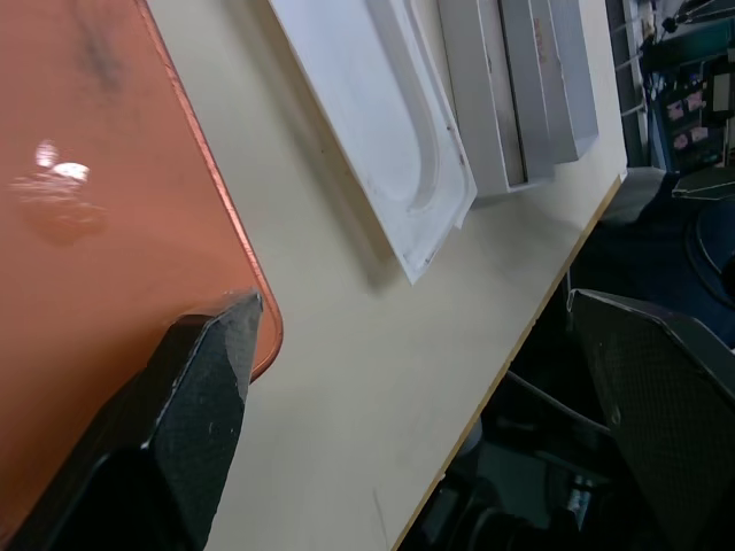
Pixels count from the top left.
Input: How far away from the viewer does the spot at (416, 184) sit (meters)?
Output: 0.184 meters
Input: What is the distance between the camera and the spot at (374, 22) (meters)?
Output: 0.165 meters
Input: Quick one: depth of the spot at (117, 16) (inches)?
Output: 3.6 inches
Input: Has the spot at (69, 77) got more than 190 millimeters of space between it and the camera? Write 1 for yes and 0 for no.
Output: 0
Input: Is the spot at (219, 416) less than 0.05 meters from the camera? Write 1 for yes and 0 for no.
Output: 0
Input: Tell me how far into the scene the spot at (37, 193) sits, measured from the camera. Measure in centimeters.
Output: 8.2 centimeters
